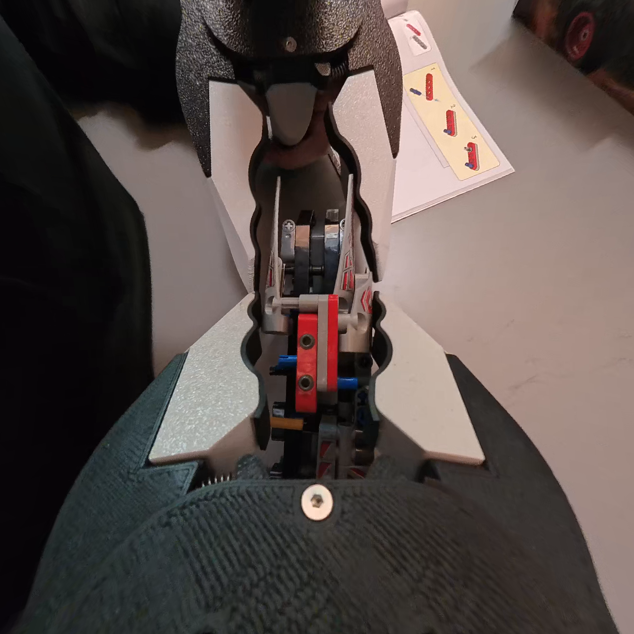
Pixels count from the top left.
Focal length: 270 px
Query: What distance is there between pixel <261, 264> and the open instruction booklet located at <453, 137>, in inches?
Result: 7.6 in
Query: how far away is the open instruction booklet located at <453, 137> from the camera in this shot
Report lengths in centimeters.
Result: 22.4 cm
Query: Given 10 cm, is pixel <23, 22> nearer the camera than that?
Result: no
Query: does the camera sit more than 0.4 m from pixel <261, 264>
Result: no
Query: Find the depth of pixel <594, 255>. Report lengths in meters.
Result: 0.195 m
